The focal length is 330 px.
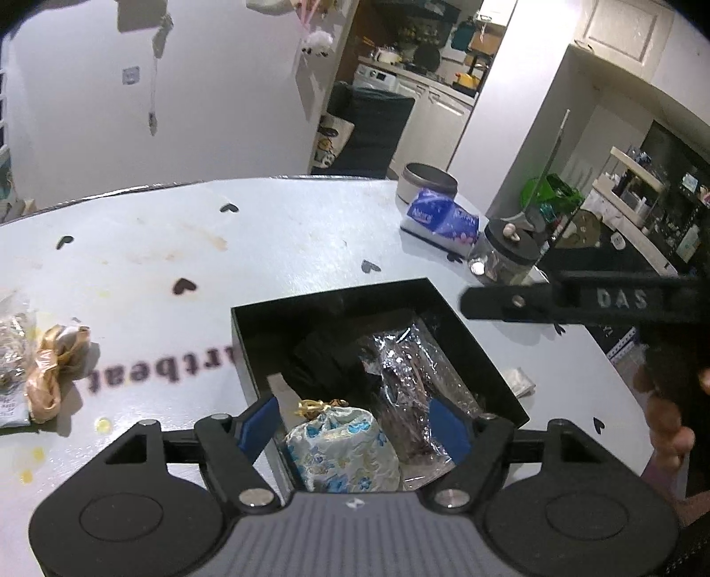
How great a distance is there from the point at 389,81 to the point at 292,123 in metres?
1.78

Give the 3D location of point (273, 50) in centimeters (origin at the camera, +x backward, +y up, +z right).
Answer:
(-76.4, 87.4, -25.9)

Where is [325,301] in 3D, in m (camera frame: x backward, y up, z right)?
(-0.296, 0.021, -0.025)

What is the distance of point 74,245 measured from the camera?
32.5cm

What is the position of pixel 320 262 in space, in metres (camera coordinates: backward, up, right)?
(-0.423, 0.079, -0.044)

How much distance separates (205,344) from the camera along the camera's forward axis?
0.30 metres

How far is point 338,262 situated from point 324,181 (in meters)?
0.24

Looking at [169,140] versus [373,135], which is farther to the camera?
[373,135]

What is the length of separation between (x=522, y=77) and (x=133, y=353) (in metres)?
2.01

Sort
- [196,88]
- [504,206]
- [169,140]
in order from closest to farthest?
[196,88] → [169,140] → [504,206]

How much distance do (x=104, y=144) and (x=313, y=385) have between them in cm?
111.0

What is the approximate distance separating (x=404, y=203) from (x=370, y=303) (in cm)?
35.3

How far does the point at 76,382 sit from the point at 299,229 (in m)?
0.35

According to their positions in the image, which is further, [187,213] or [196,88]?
[196,88]

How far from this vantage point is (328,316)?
31.4 centimetres

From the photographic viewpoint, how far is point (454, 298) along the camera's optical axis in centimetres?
44.8

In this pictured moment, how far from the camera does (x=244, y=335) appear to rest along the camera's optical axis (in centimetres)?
27.6

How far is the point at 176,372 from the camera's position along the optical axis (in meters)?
0.27

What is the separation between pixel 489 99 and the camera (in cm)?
148.5

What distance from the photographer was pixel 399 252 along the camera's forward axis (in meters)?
0.49

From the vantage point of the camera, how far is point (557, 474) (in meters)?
0.06

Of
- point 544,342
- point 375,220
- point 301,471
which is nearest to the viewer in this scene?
point 301,471

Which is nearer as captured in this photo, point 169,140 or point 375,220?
point 375,220
